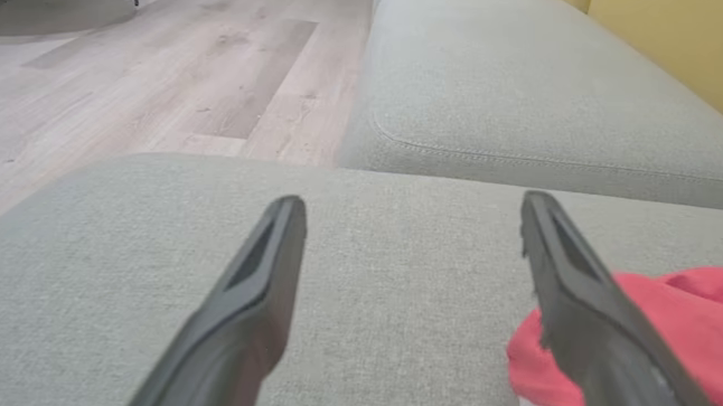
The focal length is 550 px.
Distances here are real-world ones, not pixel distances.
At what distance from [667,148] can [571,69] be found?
223 millimetres

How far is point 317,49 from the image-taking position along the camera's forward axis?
202.5 cm

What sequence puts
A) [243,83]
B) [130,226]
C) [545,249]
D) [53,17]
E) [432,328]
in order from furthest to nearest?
[53,17] → [243,83] → [130,226] → [432,328] → [545,249]

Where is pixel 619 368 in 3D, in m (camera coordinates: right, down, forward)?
(0.033, 0.021, 0.068)

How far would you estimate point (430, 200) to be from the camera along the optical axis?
43.5 centimetres

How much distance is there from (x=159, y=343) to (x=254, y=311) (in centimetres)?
23.2

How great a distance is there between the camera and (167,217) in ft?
1.276

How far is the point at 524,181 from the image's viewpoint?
2.010ft

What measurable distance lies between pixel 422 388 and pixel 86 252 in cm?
22.5

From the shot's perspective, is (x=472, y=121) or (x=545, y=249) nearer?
(x=545, y=249)

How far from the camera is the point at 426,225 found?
393mm

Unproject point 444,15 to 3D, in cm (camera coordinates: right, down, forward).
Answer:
(16.7, -37.8, 106.6)

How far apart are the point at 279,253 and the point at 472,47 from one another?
2.792ft

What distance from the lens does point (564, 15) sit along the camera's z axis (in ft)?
4.028

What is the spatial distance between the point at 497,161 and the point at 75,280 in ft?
1.414

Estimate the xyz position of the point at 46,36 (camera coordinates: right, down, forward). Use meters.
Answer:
(-1.038, -0.553, 1.846)

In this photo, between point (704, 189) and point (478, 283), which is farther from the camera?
point (704, 189)

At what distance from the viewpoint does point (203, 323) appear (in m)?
0.080

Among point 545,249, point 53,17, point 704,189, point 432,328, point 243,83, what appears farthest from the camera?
point 53,17

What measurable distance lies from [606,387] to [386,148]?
0.564 metres

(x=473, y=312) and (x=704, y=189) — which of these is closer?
(x=473, y=312)

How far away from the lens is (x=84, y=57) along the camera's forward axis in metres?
1.717

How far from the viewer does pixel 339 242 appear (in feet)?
1.212
